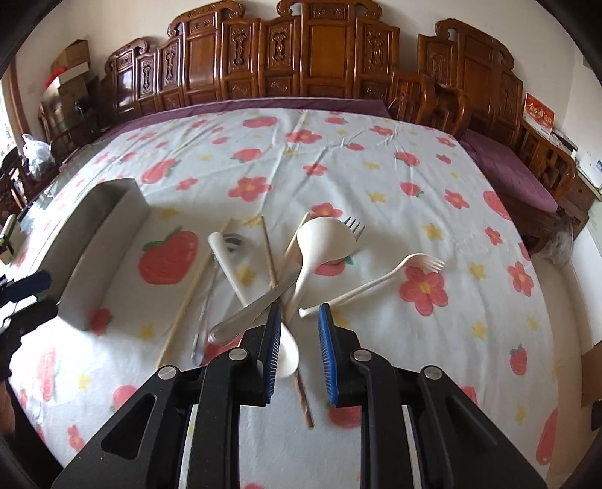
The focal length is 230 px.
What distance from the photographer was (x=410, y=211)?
26.3 centimetres

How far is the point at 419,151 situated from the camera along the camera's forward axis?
1.226 ft

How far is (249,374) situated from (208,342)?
4.70 inches

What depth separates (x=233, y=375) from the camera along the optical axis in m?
0.068

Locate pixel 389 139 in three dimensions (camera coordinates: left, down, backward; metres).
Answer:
(-0.177, -0.227, -0.395)

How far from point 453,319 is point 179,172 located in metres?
0.425

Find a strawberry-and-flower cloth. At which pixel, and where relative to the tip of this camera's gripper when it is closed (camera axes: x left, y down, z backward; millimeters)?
[376,169], offset (-114, -163, -190)

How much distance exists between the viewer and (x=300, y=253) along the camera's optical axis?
226 mm

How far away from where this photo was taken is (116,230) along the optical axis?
209mm

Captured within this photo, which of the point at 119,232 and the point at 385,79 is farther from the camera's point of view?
the point at 385,79

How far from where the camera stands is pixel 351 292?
0.195m

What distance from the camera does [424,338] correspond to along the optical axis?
0.167 m

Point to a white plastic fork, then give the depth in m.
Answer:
(376, 282), 0.200 m

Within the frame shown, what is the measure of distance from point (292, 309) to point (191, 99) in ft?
4.629

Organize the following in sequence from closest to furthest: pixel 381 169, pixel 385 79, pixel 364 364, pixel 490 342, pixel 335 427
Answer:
pixel 364 364
pixel 335 427
pixel 490 342
pixel 381 169
pixel 385 79

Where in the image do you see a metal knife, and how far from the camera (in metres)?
[256, 305], 0.187 metres

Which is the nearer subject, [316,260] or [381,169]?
[316,260]

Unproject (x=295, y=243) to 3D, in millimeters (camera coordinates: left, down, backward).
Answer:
(5, -11, -232)

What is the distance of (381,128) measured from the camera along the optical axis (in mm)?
432

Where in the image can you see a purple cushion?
(508, 169)

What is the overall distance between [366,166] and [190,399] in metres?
0.348
